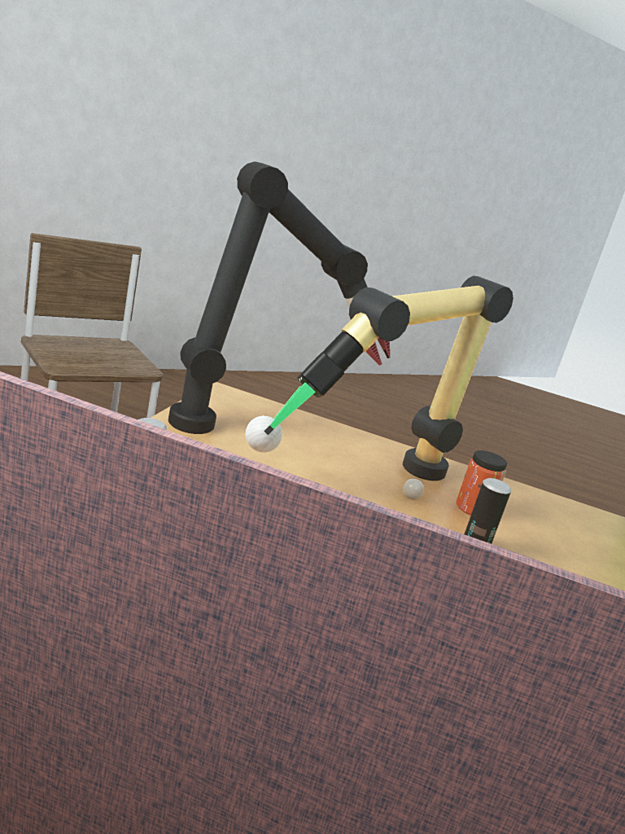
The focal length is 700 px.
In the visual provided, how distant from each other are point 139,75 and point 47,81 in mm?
432

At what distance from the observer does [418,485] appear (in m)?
1.429

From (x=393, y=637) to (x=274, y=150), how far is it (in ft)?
11.348

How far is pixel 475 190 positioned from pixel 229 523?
4.384 m

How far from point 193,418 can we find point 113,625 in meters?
0.531

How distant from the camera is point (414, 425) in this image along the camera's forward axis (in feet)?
5.145

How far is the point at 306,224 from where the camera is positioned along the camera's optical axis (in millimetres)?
1448

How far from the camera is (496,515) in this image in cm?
127.2

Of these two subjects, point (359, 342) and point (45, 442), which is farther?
point (359, 342)

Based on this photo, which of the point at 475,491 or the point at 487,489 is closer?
the point at 487,489

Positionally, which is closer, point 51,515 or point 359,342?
point 51,515

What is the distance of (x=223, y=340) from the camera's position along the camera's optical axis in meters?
1.463

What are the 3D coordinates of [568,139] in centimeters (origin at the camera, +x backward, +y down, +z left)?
(-507.4, -200.6, -185.3)

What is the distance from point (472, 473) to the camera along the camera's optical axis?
142.2 centimetres

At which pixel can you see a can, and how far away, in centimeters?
[488, 510], 126.9 centimeters

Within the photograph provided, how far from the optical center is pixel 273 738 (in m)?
1.033

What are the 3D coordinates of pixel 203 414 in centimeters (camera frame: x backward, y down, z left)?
(-151.2, -0.6, 23.6)

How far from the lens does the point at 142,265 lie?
12.312 feet

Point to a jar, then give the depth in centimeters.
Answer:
(476, 475), 141.5 centimeters
